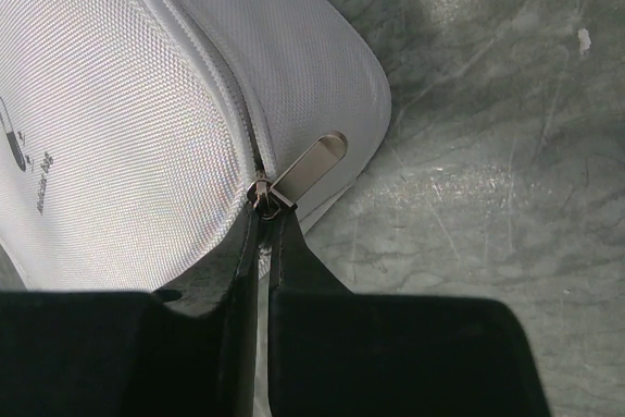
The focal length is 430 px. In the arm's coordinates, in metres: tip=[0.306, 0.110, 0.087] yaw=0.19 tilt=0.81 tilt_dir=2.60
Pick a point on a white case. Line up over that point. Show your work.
White case: at (152, 56)
Where the gripper would land: (324, 184)
Error right in the picture ≈ -0.028 m
Error up in the picture ≈ 0.054 m
Picture right, in the arm's axes = (cos(yaw), sin(yaw)) = (cos(0.19), sin(0.19)) = (0.982, 0.189)
Picture up, in the arm's axes = (-sin(yaw), cos(yaw)) = (-0.189, 0.982)
Move = error right × picture right + error up × picture up = -0.028 × (0.982, 0.189) + 0.054 × (-0.189, 0.982) = (-0.038, 0.048) m
Target = tip + move = (0.306, 0.110) + (-0.038, 0.048) = (0.268, 0.158) m
Distance to move = √((-0.038)² + 0.048²) = 0.061 m
Lined up before the move (within 0.02 m)? 0.061 ≥ 0.02, so no
